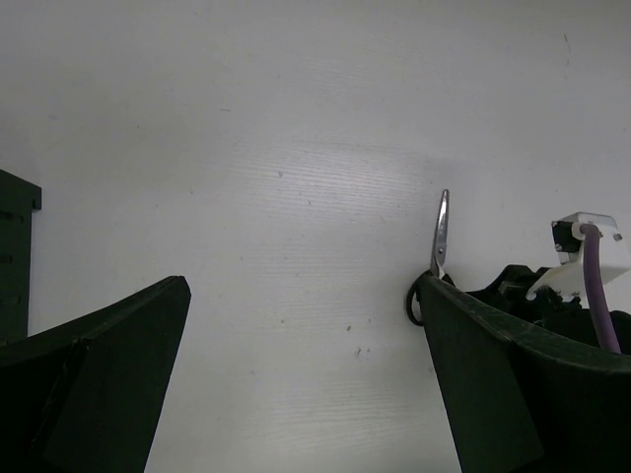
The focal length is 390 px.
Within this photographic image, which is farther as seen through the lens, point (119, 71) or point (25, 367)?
point (119, 71)

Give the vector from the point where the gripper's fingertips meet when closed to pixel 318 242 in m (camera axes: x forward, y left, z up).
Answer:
(0.248, -0.007, 0.015)

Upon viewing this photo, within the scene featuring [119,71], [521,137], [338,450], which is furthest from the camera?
[521,137]

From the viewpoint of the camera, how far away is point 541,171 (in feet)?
1.581

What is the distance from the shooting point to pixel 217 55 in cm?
38.1

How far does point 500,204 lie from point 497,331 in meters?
0.417

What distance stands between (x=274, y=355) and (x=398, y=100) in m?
0.307

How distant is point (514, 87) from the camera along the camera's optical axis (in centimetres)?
47.8

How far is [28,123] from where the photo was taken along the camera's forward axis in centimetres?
33.3

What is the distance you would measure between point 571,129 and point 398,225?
28.5 cm

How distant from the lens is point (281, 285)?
15.15 inches

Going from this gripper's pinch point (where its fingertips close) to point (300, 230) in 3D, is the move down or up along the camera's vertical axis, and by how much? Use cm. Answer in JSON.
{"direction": "up", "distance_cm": 2.8}

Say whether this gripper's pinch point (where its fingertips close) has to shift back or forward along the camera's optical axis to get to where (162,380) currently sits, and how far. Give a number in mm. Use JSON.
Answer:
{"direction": "back", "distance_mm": 23}

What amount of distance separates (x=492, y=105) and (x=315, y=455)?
1.460 ft

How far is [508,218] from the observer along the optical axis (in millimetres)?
464

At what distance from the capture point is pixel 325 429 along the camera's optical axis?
1.275 ft

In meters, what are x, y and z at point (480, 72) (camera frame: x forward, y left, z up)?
(0.465, -0.198, 0.206)

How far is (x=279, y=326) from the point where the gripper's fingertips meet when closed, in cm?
24.4

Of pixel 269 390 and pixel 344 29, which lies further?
pixel 344 29

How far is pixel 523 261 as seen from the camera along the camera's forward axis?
1.529 feet

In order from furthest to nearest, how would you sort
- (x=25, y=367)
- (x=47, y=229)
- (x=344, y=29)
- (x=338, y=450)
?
(x=344, y=29), (x=338, y=450), (x=47, y=229), (x=25, y=367)

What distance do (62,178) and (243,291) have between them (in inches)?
7.41

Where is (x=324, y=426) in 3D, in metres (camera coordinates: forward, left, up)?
(0.388, -0.007, -0.186)

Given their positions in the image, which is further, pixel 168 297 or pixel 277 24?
pixel 277 24

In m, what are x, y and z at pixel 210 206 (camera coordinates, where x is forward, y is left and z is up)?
(0.371, 0.104, 0.034)

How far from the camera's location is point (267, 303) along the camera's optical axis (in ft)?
1.246

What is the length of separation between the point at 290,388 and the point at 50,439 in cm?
32.5
